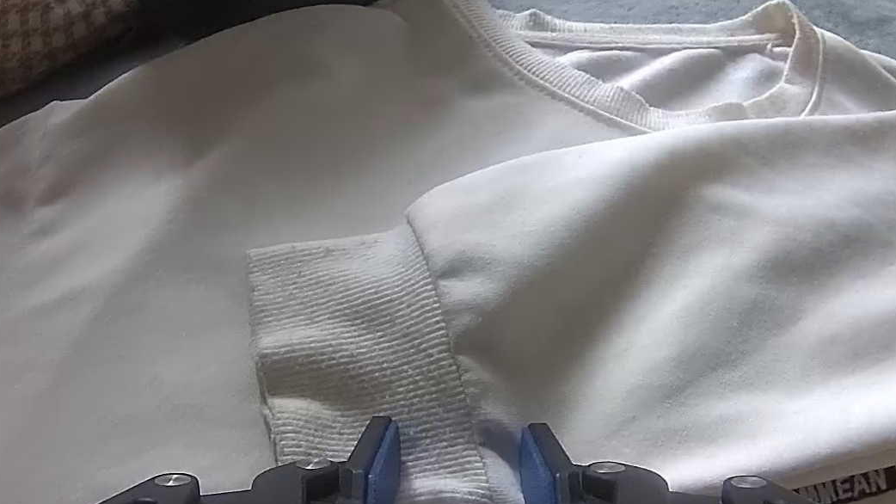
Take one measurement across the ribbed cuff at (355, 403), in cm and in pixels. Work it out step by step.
Physical size ≈ 4.9 cm
Endpoints: (270, 437), (458, 363)
Size in pixels = sqrt((458 - 270)^2 + (437 - 363)^2) = 202 px
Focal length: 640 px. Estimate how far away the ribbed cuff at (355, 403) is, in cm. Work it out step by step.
Distance = focal length * physical size / size in pixels = 640 * 4.9 / 202 = 15.5 cm
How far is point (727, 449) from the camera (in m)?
0.14
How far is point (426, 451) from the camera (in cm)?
14.4
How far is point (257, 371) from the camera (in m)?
0.16
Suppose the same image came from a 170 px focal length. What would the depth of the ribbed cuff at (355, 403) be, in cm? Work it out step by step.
Distance = focal length * physical size / size in pixels = 170 * 4.9 / 202 = 4.1 cm
